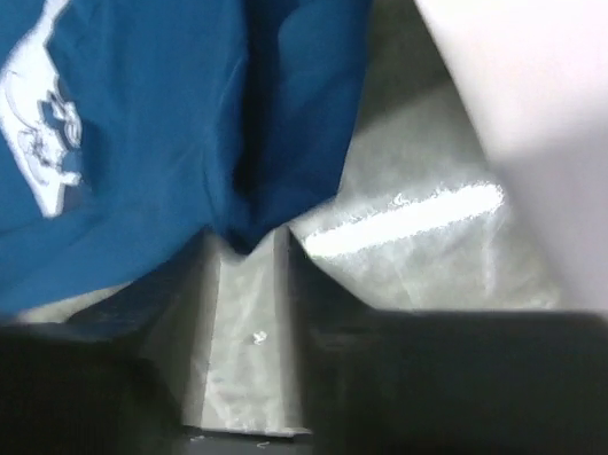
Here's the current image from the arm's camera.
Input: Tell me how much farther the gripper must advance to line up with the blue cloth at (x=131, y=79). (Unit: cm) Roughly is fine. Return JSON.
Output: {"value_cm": 15}
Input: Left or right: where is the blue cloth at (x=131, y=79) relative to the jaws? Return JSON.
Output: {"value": "left"}
